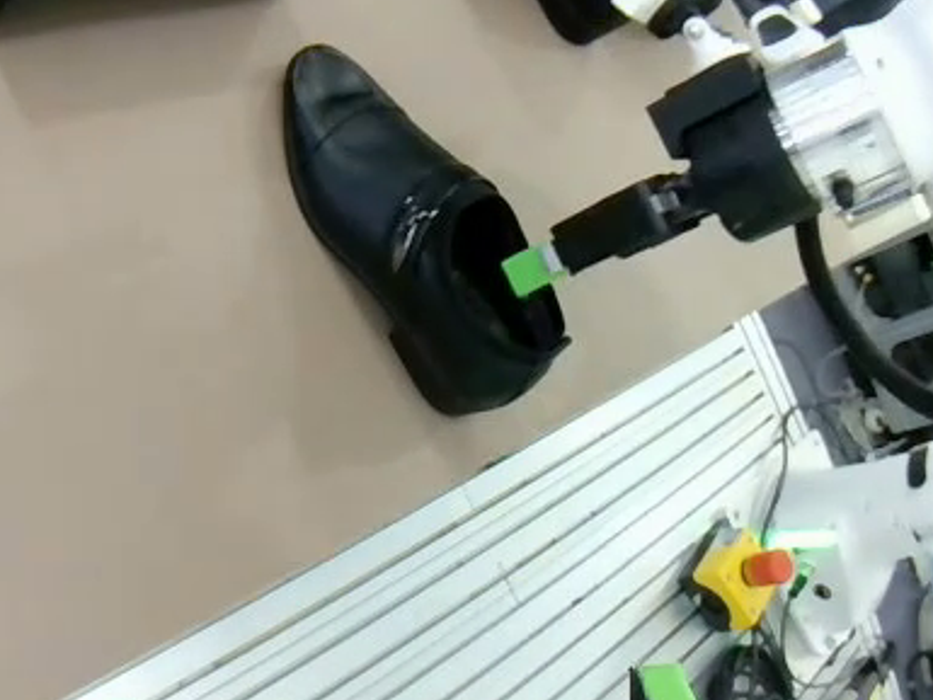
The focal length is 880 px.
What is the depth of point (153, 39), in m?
0.524
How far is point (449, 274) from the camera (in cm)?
51.0
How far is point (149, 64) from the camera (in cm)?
51.9
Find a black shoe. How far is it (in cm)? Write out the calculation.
Position in the image: (403, 214)
Edge pixels: (346, 266), (481, 176)
Span in the image = sqrt((481 - 346)**2 + (266 - 176)**2) = 162 px
Physical span ~ 10.2 cm
Distance = focal length * physical span / span in the image = 880 * 10.2 / 162 = 55.4 cm
